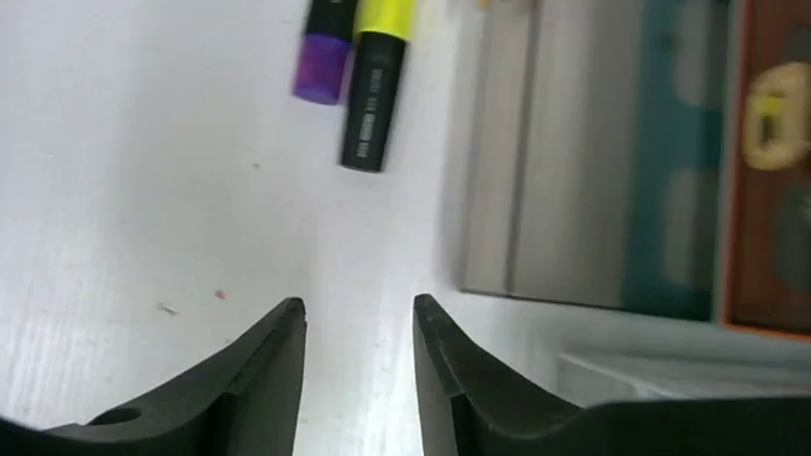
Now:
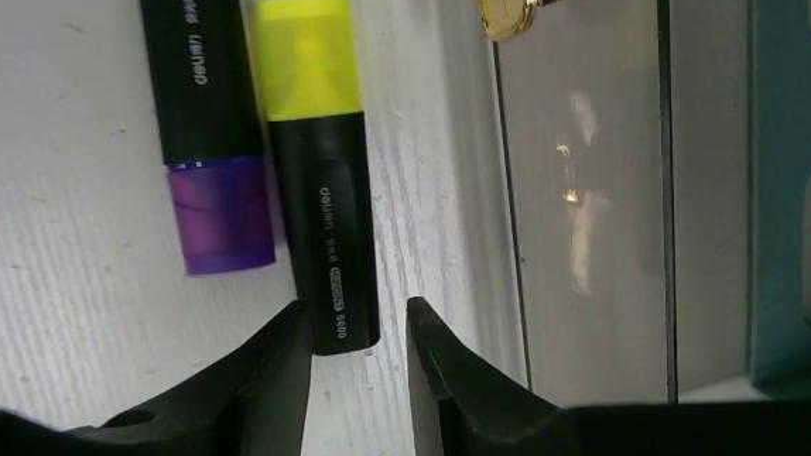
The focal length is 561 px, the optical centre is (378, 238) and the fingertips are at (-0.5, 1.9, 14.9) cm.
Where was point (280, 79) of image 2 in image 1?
[372, 13]
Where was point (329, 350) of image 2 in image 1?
[351, 163]
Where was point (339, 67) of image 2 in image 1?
[401, 16]
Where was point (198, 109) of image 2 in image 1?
[328, 12]
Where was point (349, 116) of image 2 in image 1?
[400, 42]
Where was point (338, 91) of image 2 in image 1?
[397, 27]
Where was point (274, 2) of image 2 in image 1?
out of view
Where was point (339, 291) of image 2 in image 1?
[369, 128]
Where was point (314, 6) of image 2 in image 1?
out of view
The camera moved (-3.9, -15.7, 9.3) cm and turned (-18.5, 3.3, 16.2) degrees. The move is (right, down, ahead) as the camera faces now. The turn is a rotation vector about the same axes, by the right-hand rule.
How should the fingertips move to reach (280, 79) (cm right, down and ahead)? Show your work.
In image 1: (372, 13)
Lens distortion: small
Without the rotation = (372, 13) rotated by (18.5, -3.3, -16.2) degrees = (229, -219)
Shift in y = -219 − 79 = -298 px
Pixels from centre = -219 − 238 = -457 px
Depth = (focal length × move down − pixels from centre × move ahead) ÷ shift = (561 × (-15.7) − (-457) × 9.3) ÷ (-298) = (-8807.7 − (-4250.1)) ÷ (-298) = -4557.6 ÷ (-298) = 15.3 cm
Right of the camera = (x − centre x) × depth ÷ focal length = (280 − 378) × 15.3 ÷ 561 = -2.7 cm
Down from the camera = (y − centre y) × depth ÷ focal length = (79 − 238) × 15.3 ÷ 561 = -4.3 cm
From the fingertips = (right, down, depth) − fingertips = (-2.7, -4.3, 15.3) − (-0.5, 1.9, 14.9) = (-2.2, -6.2, 0.4) cm
Between the fingers? no
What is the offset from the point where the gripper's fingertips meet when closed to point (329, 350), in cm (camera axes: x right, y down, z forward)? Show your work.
In image 1: (351, 163)
Lens distortion: small
Without the rotation = (351, 163) rotated by (18.5, -3.3, -16.2) degrees = (265, -18)
Shift in y = -18 − 350 = -368 px
Pixels from centre = -18 − 238 = -256 px
Depth = (focal length × move down − pixels from centre × move ahead) ÷ shift = (561 × (-15.7) − (-256) × 9.3) ÷ (-368) = (-8807.7 − (-2380.8)) ÷ (-368) = -6426.9 ÷ (-368) = 17.5 cm
Right of the camera = (x − centre x) × depth ÷ focal length = (329 − 378) × 17.5 ÷ 561 = -1.5 cm
Down from the camera = (y − centre y) × depth ÷ focal length = (350 − 238) × 17.5 ÷ 561 = 3.5 cm
From the fingertips = (right, down, depth) − fingertips = (-1.5, 3.5, 17.5) − (-0.5, 1.9, 14.9) = (-1.0, 1.6, 2.6) cm
Between the fingers? no
